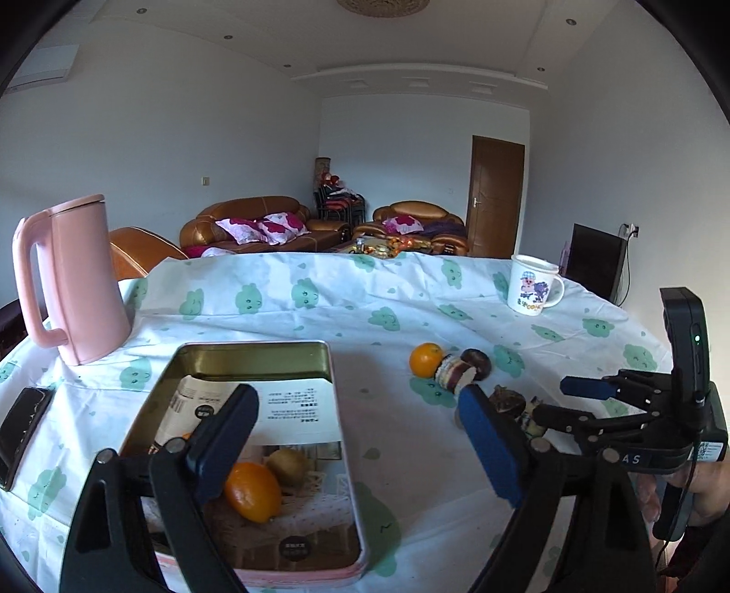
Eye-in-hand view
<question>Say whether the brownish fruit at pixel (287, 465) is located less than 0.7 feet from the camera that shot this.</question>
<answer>yep</answer>
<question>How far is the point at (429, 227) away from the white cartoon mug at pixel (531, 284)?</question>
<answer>11.2 feet</answer>
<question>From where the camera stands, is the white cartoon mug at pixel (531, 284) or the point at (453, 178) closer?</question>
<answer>the white cartoon mug at pixel (531, 284)</answer>
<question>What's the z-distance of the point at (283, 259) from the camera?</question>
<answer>1.5 feet</answer>
